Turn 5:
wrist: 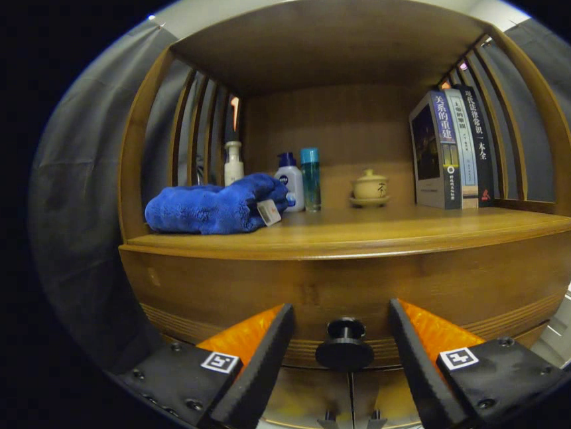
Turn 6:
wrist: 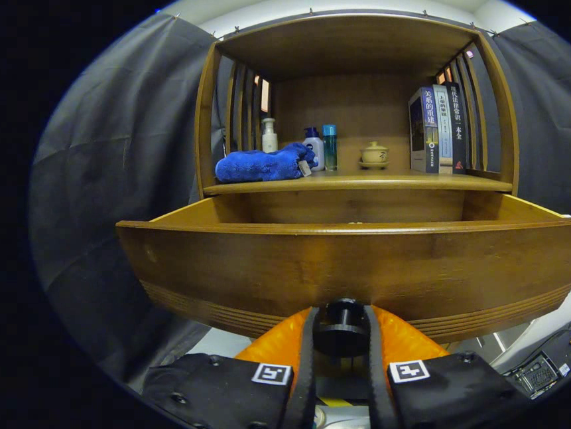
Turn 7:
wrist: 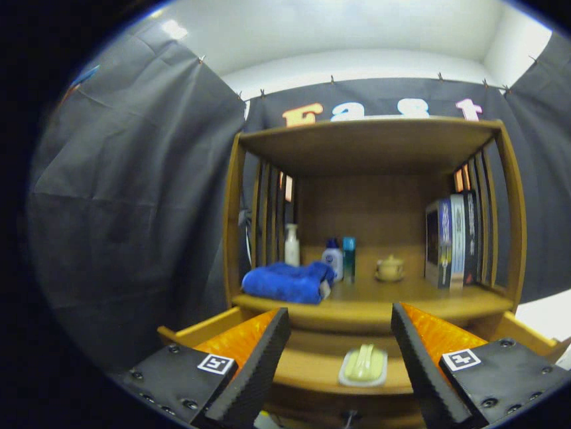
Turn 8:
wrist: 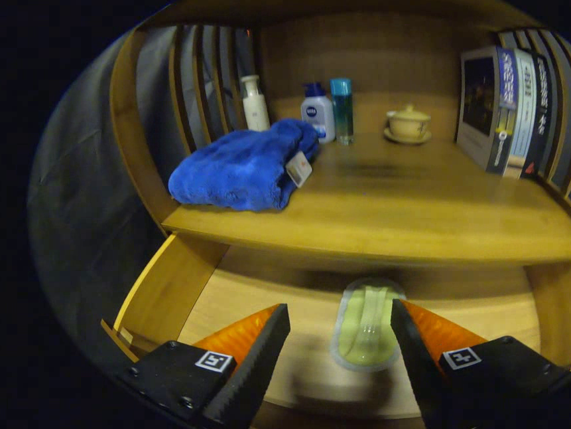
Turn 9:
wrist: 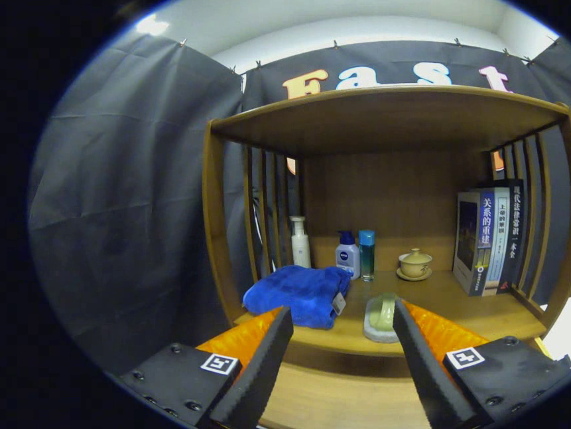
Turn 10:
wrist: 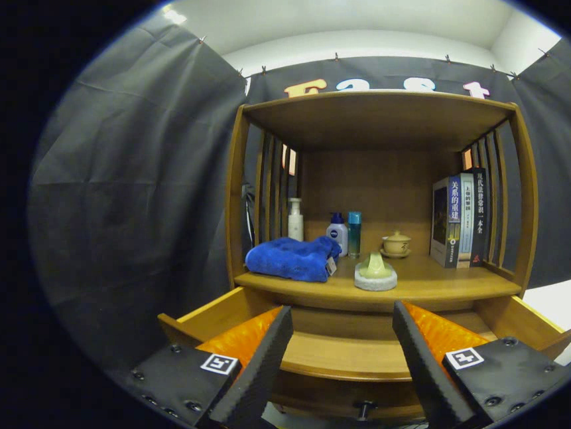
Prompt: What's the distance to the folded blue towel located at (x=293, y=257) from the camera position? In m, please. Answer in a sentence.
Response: The camera is separated from the folded blue towel located at (x=293, y=257) by 0.393 meters.

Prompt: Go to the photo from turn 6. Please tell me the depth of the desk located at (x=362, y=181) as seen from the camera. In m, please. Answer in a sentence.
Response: Looking through the camera, the desk located at (x=362, y=181) is about 0.293 meters away.

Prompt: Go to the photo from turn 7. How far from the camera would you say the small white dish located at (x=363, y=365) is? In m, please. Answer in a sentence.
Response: From the lens, the small white dish located at (x=363, y=365) is about 0.250 meters away.

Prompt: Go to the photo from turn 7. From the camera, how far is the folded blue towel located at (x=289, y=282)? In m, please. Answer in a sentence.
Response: Measured from the camera, the folded blue towel located at (x=289, y=282) is 0.397 meters away.

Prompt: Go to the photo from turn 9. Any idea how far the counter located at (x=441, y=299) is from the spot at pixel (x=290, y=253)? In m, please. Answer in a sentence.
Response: As the crow flies, the counter located at (x=441, y=299) to the spot at pixel (x=290, y=253) is 0.380 meters.

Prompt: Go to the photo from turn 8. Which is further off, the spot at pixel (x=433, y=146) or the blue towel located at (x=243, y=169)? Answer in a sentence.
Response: Measured from the camera, the farther of the spot at pixel (x=433, y=146) and the blue towel located at (x=243, y=169) is the spot at pixel (x=433, y=146).

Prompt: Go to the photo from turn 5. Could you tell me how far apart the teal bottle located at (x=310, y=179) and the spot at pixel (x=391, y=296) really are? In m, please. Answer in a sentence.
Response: The straight-line distance between the teal bottle located at (x=310, y=179) and the spot at pixel (x=391, y=296) is 0.331 meters.

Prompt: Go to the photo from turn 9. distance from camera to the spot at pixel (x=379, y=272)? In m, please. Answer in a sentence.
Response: The spot at pixel (x=379, y=272) sits 0.524 meters from the camera.

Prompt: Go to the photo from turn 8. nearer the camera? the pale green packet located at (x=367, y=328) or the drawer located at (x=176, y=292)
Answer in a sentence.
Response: In the comparison between the pale green packet located at (x=367, y=328) and the drawer located at (x=176, y=292), the closer to the camera is the pale green packet.

